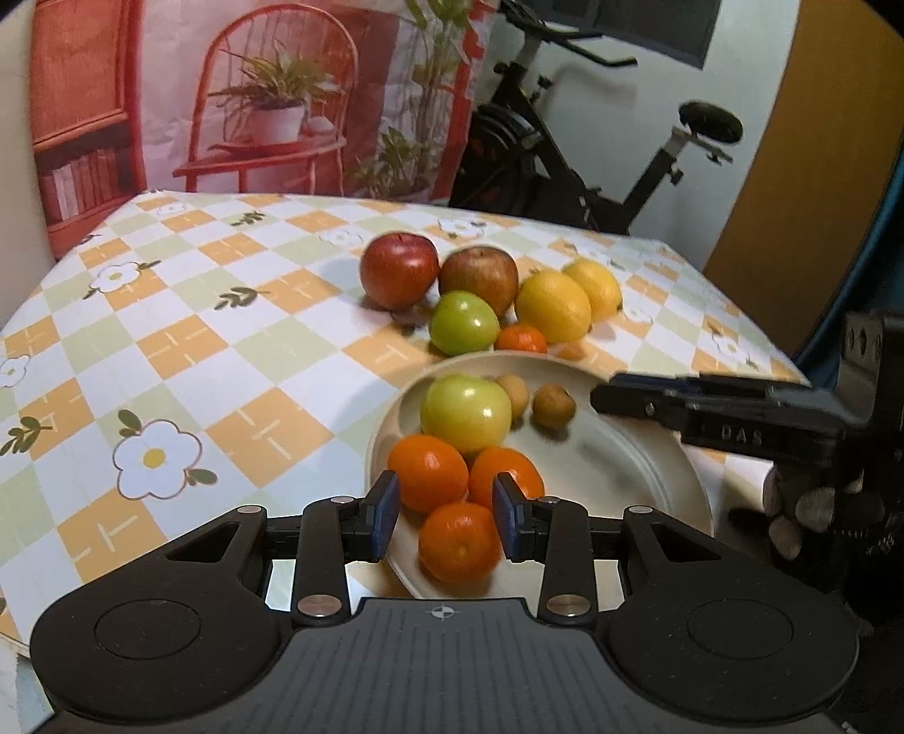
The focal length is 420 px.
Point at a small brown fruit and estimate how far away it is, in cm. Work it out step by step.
Position in the image: (553, 406)
Edge pixels: (549, 429), (558, 385)
Apparent size = sqrt((558 - 549)^2 + (429 - 385)^2) = 45 px
Physical size ≈ 2.8 cm
Depth = focal length * physical size / apparent size = 420 * 2.8 / 45 = 26.1 cm
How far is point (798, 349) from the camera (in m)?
0.737
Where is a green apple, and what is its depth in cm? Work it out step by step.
Position in the image: (463, 324)
Edge pixels: (429, 327), (496, 315)
Apparent size = sqrt((496 - 429)^2 + (327 - 315)^2) = 68 px
Physical size ≈ 4.7 cm
Depth = focal length * physical size / apparent size = 420 * 4.7 / 68 = 29.0 cm
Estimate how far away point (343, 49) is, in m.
0.736
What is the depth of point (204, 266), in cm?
33.9
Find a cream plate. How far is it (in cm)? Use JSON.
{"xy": [610, 464], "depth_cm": 25.3}
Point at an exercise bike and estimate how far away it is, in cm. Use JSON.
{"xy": [497, 179], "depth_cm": 136.3}
